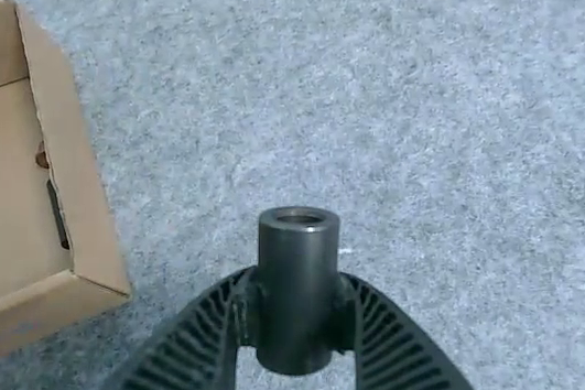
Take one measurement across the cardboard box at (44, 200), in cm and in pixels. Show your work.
Real size ≈ 15.2 cm
Edges: (44, 31), (44, 336)
Size in pixels = 336 − 31 = 305 px
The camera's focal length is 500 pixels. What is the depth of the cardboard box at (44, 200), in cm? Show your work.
Distance from the camera = focal length × real size / size in pixels = 500 × 15.2 / 305 = 24.9 cm
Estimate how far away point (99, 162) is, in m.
0.26
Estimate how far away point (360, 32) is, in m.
0.28
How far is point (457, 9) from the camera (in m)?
0.27
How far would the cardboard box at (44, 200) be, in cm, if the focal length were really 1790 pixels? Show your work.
Distance from the camera = focal length × real size / size in pixels = 1790 × 15.2 / 305 = 89.2 cm
